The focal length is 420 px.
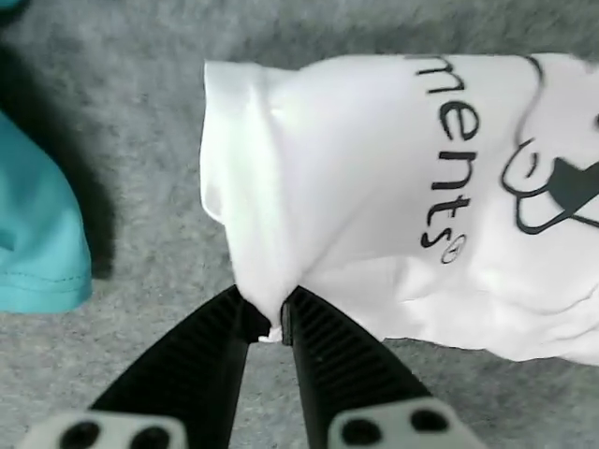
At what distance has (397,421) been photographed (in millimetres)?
74

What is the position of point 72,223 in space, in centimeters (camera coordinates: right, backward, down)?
(-8.2, -16.3, 0.1)

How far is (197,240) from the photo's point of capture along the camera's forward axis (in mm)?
190

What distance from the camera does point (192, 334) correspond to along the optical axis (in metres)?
0.102

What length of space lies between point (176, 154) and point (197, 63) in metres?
0.037

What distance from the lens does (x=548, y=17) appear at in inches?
5.81

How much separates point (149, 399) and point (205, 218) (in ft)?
0.358

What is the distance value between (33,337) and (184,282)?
9.0 centimetres

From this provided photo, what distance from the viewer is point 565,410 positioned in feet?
0.816

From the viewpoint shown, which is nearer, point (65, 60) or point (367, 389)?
point (367, 389)

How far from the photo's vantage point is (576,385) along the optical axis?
0.238 metres

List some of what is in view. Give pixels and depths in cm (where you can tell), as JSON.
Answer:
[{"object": "teal shirt", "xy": [33, 234], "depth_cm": 15.6}, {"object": "white shirt", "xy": [373, 186]}]

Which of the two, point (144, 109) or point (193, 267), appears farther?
point (193, 267)

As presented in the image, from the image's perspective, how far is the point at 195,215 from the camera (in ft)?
0.604

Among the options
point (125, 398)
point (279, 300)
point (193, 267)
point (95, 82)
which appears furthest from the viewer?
point (193, 267)

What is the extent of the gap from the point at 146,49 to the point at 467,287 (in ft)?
0.508

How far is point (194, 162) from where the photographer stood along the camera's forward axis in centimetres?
17.2

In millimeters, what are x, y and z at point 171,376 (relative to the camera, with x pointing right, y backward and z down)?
(-24, -88, 33)
